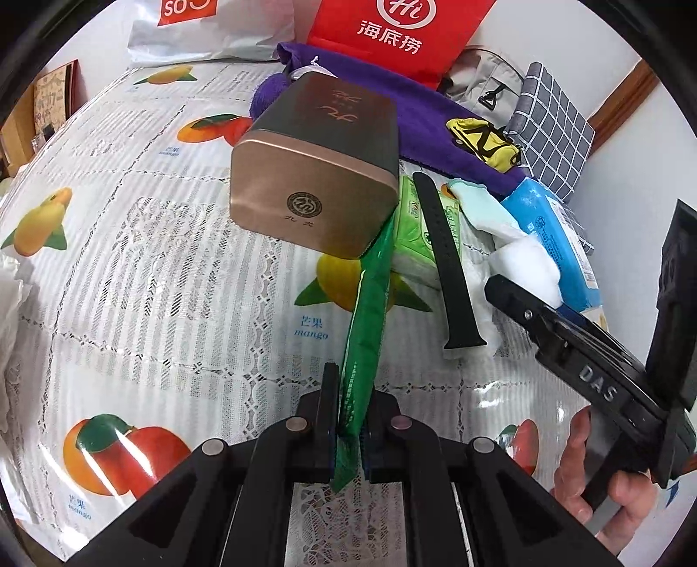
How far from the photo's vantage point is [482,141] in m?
0.293

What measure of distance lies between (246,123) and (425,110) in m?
0.285

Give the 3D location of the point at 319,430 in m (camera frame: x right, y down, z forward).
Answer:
(-0.007, 0.037, 0.073)

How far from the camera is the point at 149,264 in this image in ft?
0.380

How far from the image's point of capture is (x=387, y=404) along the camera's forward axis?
0.275 ft

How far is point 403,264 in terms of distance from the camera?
0.530ft

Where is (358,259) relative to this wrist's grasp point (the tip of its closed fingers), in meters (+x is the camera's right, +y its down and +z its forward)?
(0.009, -0.062, 0.032)

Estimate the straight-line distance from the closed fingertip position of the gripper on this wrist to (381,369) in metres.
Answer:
0.023

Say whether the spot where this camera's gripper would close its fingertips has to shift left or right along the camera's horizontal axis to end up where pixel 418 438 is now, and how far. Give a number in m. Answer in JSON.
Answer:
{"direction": "right", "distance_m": 0.022}

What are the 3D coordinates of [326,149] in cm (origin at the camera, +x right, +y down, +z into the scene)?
(-0.8, -6.7, 10.3)

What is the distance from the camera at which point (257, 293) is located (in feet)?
0.435

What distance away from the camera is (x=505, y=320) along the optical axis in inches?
7.69

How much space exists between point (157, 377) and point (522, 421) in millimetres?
244

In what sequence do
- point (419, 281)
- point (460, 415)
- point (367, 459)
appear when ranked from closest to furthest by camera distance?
point (367, 459), point (460, 415), point (419, 281)

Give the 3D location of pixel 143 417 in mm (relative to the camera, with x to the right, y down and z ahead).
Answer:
(-92, 52, 89)

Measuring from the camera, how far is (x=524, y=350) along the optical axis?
7.50 inches

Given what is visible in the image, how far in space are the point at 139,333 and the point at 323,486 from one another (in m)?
0.116

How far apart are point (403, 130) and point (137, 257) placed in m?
0.227

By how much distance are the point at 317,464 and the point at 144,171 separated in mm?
205

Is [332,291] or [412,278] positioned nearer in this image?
[332,291]

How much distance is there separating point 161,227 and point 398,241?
0.142 metres

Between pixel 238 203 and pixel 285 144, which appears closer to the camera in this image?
pixel 285 144

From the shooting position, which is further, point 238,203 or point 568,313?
point 568,313

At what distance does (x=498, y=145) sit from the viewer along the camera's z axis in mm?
286

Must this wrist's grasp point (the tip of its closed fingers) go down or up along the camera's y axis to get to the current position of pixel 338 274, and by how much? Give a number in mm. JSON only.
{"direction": "up", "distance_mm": 51}

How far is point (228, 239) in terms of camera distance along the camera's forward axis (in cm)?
13.9

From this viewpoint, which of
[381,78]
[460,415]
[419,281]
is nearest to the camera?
[460,415]
